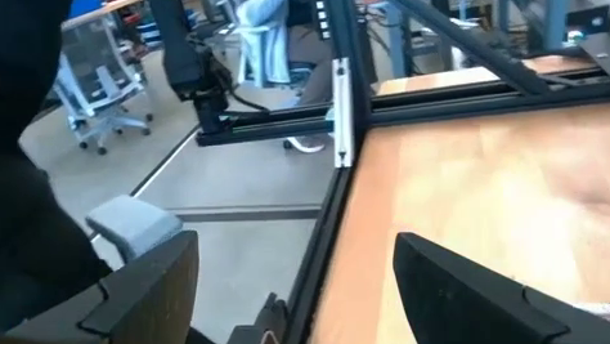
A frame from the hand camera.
**Question:** Quick one: depth of the point at (412, 67)?
**Answer:** 1.89 m

**Question:** From the camera, how far is the point at (403, 26)?
**Answer:** 1.75 m

**Question:** How far is the point at (581, 177) from me, looking through this camera?
**Answer:** 0.42 m

